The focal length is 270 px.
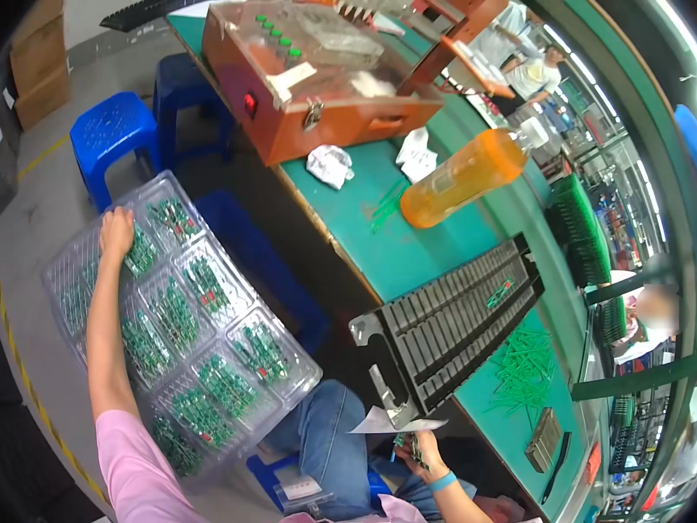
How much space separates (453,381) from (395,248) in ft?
0.65

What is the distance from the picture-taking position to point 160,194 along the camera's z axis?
1.503 feet

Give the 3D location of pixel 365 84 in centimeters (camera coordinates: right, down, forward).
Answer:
(2.4, -26.7, 34.1)

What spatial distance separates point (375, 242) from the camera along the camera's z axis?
33.7 centimetres

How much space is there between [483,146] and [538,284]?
39.7 cm

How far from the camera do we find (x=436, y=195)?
314 millimetres

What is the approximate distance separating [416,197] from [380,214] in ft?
0.18

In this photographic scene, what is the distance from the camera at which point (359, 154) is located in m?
0.37

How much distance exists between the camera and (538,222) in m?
0.64

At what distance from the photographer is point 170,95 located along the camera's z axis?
1.980ft

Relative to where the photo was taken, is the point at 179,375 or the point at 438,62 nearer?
the point at 438,62

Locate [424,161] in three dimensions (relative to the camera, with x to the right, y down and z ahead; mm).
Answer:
(121, -159, 393)

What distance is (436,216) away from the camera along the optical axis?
0.34m

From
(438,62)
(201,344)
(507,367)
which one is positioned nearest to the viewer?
(438,62)

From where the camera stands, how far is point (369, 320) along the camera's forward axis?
0.922ft

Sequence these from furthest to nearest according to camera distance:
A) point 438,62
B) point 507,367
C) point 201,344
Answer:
point 201,344 > point 507,367 > point 438,62

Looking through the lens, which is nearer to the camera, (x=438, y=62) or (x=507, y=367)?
(x=438, y=62)

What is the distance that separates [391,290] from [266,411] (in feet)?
1.13

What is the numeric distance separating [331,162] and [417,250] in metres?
0.17

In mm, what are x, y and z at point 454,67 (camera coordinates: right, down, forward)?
(140, -260, 268)

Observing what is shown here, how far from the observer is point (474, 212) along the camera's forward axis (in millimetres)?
461

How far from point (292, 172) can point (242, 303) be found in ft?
0.93
